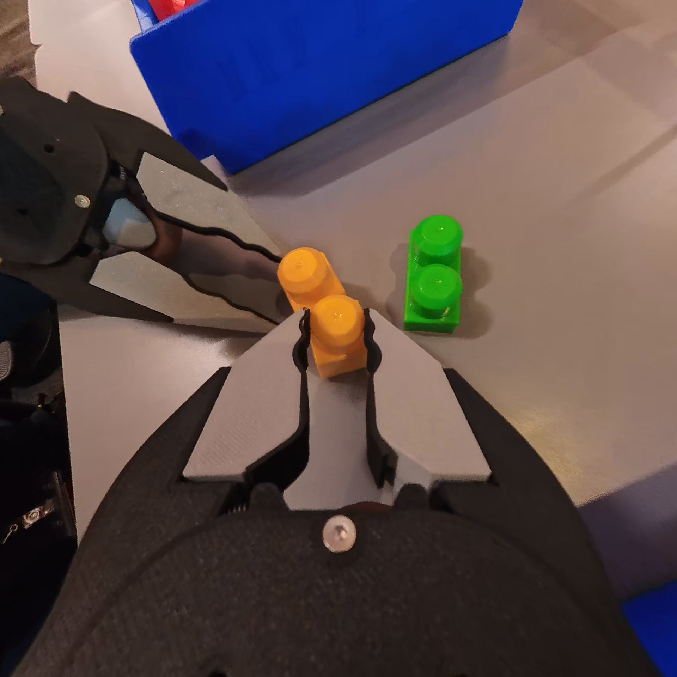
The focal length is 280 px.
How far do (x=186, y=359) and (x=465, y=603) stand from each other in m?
0.216

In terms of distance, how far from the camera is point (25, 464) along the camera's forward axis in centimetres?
31.9

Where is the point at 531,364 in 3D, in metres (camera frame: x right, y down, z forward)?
(0.114, 0.015, 0.167)

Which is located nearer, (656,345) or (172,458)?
(172,458)

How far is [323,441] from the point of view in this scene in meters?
0.177

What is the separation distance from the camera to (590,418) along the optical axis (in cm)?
15.4

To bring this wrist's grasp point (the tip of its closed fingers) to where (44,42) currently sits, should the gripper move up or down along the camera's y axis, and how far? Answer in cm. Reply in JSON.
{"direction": "up", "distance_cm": 38.1}

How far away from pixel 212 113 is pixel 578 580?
0.277 meters

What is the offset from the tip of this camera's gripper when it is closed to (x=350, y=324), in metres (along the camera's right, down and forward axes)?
(0.006, 0.008, -0.020)

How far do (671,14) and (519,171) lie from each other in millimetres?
171

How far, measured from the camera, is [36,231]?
129 millimetres

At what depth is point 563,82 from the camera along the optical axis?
214mm

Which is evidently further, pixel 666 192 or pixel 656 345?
pixel 666 192

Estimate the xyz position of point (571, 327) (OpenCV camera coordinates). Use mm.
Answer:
(138, -6, 168)

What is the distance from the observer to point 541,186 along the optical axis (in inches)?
7.69

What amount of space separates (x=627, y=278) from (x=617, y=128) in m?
0.114

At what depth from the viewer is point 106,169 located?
13.4 centimetres

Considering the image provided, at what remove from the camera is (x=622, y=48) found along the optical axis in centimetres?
21.2

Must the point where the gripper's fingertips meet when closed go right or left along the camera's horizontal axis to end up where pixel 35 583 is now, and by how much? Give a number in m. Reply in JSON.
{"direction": "left", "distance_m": 0.290}

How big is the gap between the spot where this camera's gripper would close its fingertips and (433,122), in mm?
190

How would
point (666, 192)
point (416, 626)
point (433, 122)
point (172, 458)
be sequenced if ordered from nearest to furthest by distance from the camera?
point (416, 626), point (172, 458), point (666, 192), point (433, 122)

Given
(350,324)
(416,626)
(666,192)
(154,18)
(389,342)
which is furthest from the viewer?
(154,18)

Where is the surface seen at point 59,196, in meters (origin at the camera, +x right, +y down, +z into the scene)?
(-0.128, -0.065, 0.130)

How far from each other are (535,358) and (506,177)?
0.131 meters

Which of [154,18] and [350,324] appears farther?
[154,18]

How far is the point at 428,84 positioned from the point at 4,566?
0.565m

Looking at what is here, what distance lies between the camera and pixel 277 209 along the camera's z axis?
233 millimetres
